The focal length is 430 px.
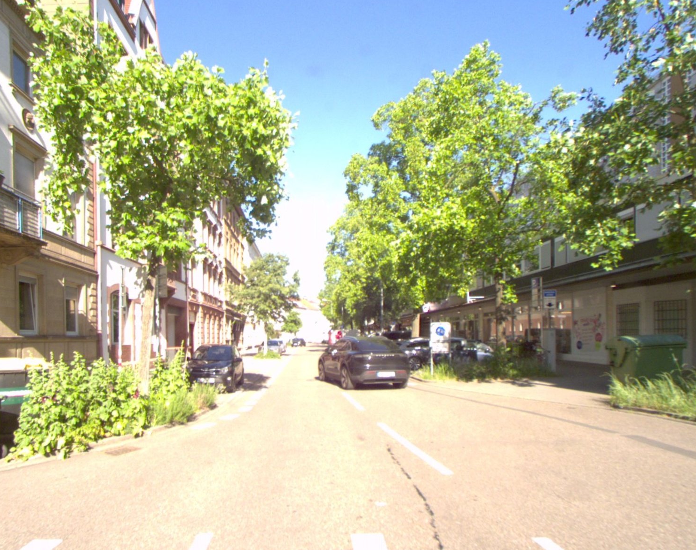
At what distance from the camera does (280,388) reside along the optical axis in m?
13.9

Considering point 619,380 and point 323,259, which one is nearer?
point 619,380

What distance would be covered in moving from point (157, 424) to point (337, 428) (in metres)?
3.33

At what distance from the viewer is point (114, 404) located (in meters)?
6.49

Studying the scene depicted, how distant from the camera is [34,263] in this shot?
10.1 metres

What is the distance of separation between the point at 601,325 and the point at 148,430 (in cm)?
2076

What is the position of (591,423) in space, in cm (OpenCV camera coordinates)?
(482, 302, 900)

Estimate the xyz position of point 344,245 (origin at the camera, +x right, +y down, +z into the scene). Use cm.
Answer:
(-101, -395, 6158)

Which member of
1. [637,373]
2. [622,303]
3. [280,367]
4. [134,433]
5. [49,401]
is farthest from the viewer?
[280,367]

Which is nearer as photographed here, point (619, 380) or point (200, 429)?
point (200, 429)

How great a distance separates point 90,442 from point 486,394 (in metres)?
10.8

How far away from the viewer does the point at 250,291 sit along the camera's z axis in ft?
101

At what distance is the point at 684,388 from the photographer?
376 inches

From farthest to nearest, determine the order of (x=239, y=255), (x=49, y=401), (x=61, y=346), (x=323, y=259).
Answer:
1. (x=323, y=259)
2. (x=239, y=255)
3. (x=61, y=346)
4. (x=49, y=401)

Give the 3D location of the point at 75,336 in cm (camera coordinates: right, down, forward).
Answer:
(-946, 205, 1353)

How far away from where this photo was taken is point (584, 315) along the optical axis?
22.6 metres

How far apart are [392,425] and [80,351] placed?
11.3 metres

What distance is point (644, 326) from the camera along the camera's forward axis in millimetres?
18780

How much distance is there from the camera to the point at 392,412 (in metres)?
9.72

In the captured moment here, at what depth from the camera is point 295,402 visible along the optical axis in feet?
36.6

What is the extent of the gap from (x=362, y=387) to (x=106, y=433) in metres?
6.97

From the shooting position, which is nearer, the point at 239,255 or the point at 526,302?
the point at 526,302

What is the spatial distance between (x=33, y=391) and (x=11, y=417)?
2.45 ft
